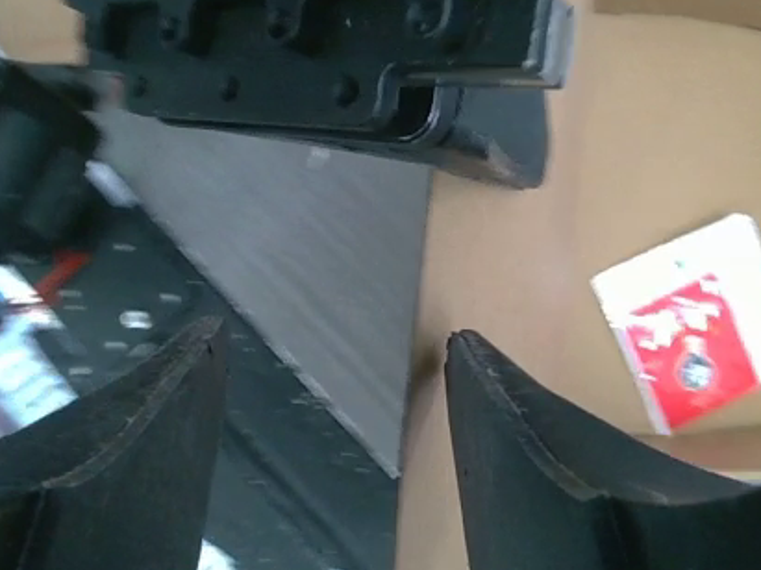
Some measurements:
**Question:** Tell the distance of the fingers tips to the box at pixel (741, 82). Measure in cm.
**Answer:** 38.6

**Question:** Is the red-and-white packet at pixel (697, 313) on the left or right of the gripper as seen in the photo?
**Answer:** right

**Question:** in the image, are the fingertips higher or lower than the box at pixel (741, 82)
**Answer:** lower

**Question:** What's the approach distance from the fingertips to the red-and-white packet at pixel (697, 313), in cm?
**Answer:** 16.6

